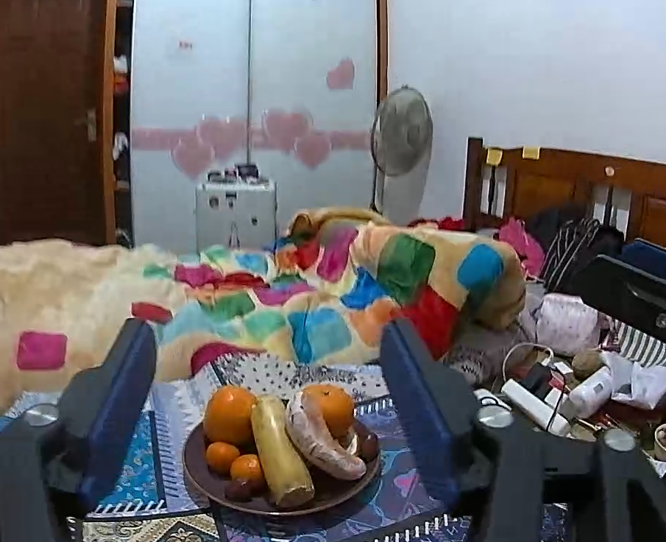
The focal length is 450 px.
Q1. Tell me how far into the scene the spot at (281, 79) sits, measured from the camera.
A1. It's roughly 2.2 metres from the lens.

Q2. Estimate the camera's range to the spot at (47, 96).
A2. Roughly 2.2 metres.

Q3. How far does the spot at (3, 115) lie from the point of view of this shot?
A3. 2.1 metres or so.

